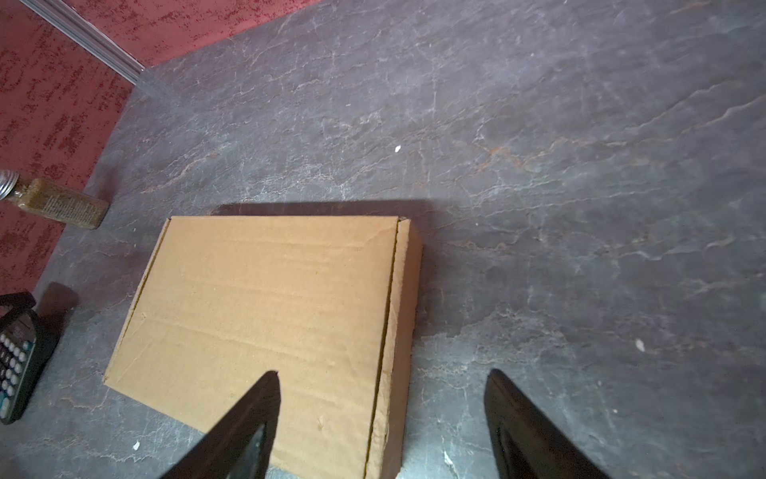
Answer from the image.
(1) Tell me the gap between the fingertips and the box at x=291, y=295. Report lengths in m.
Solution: 0.13 m
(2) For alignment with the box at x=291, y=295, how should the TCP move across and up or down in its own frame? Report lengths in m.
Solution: 0.06 m left / 0.05 m down
